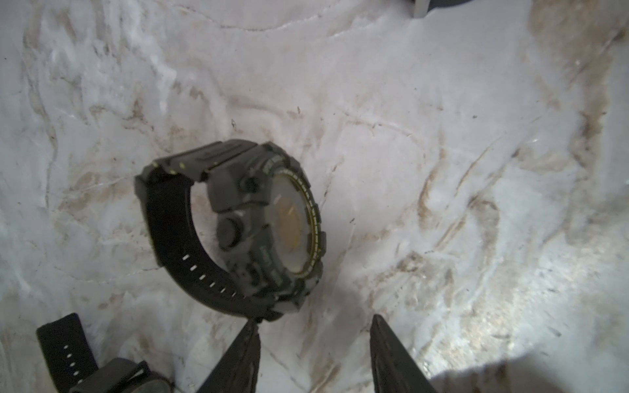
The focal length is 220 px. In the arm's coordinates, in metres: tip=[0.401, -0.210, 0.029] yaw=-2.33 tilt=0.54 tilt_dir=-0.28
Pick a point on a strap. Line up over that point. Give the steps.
Strap: at (68, 356)
Where the gripper would land: (319, 312)
Gap right in the image ≈ -0.169 m
Gap up in the image ≈ -0.042 m
Image right, in the arm's axes = (cos(yaw), sin(yaw)) = (cos(-2.33), sin(-2.33)) = (-0.688, -0.725)
Image up, in the arm's axes = (-sin(yaw), cos(yaw)) = (0.725, -0.688)
Move = gap right * image right + gap up * image up = -0.169 * (-0.688, -0.725) + (-0.042) * (0.725, -0.688) = (0.086, 0.151) m
Goal = tip + move = (0.401, -0.210) + (0.086, 0.151) = (0.487, -0.059) m
Length of the move = sqrt(0.086^2 + 0.151^2) = 0.174 m
Already lined up (within 0.02 m)? 0.174 >= 0.02, so no
